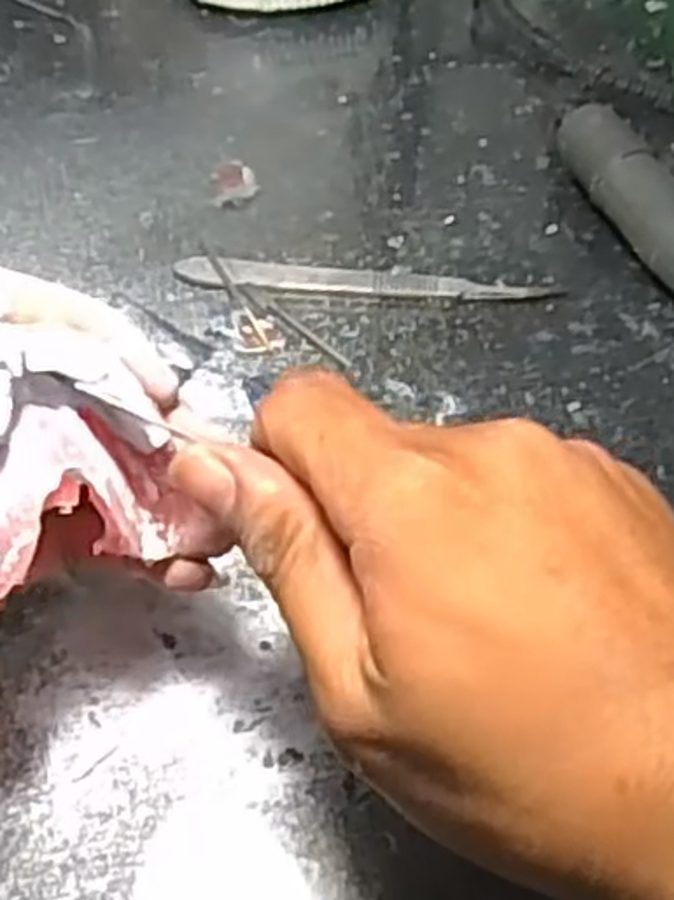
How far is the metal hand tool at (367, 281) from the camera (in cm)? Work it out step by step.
Edge pixels: (173, 267), (551, 297)
Actual span across the line of sight ≈ 13.5 cm
Span in the image = √((551 - 173)² + (297 - 267)²) = 379 px
Focal length ≈ 1110 px
Distance from the camera = focal length · actual span / span in the image = 1110 · 13.5 / 379 = 39.5 cm
